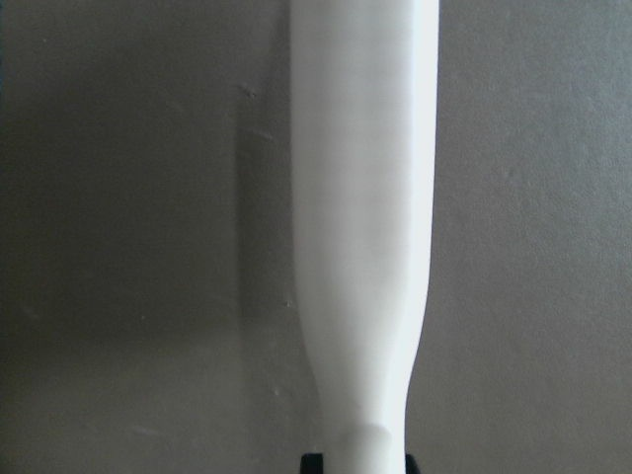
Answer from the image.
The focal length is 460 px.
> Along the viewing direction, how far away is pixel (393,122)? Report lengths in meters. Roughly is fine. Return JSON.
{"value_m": 0.12}
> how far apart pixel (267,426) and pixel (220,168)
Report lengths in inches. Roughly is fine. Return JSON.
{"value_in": 5}
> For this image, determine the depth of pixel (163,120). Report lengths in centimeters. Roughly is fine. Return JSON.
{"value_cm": 19}
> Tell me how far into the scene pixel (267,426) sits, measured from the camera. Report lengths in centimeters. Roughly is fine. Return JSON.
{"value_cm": 21}
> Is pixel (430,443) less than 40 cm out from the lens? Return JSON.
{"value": true}
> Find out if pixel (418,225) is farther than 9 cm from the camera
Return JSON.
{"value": true}
